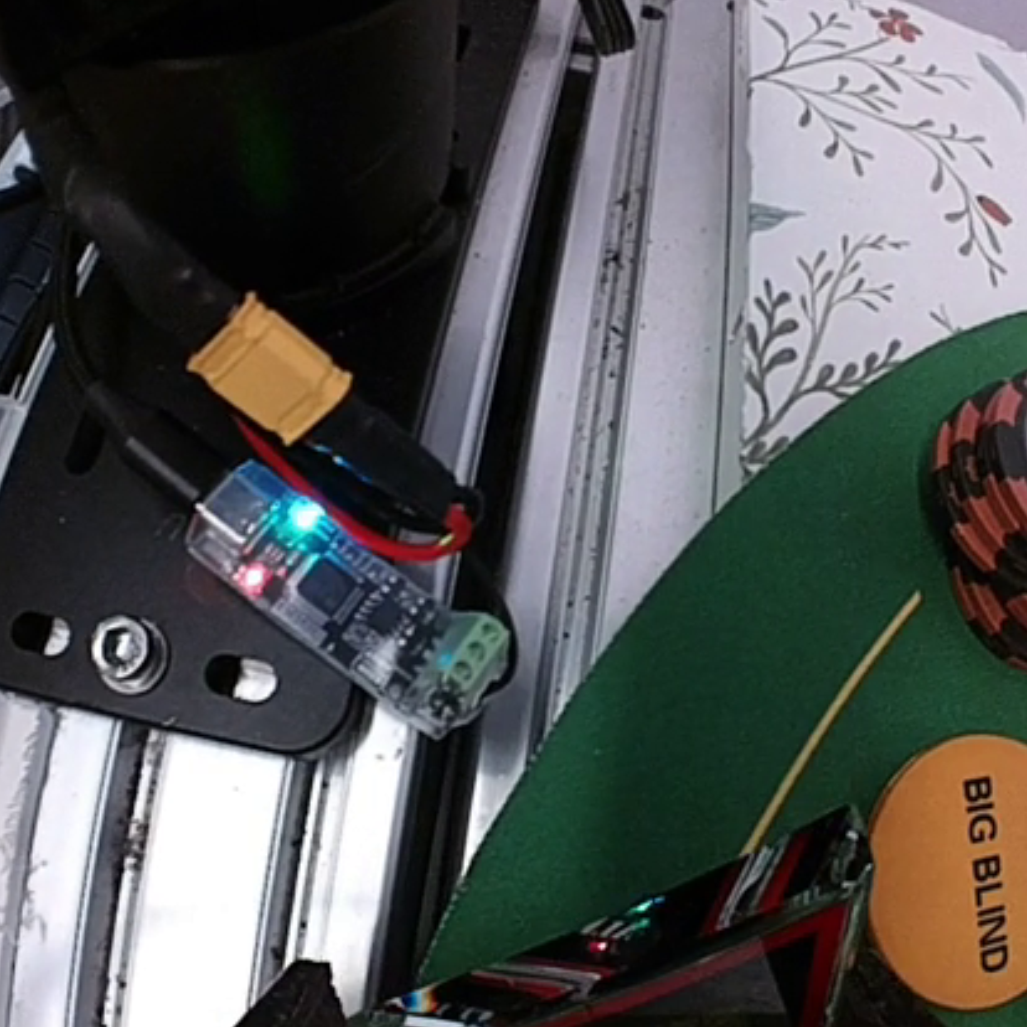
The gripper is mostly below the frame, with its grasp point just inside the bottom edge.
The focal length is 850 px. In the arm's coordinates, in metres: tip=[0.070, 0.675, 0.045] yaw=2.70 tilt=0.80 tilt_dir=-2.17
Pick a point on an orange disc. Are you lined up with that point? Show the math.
Orange disc: at (981, 849)
Where the gripper would land if lowered vertically: (585, 1002)
Offset right in the picture ≈ 0.073 m
Offset up in the picture ≈ 0.014 m
Picture right, in the arm's axes = (cos(yaw), sin(yaw)) = (cos(2.70), sin(2.70)) = (-0.904, 0.427)
Picture up, in the arm's axes = (-sin(yaw), cos(yaw)) = (-0.427, -0.904)
Move = offset right × picture right + offset up × picture up = 0.073 × (-0.904, 0.427) + 0.014 × (-0.427, -0.904) = (-0.072, 0.019) m
Target = tip + move = (0.070, 0.675) + (-0.072, 0.019) = (-0.002, 0.694) m
Distance to move = √((-0.072)² + 0.019²) = 0.074 m
Lined up (within 0.02 m)? 0.074 ≥ 0.02, so no
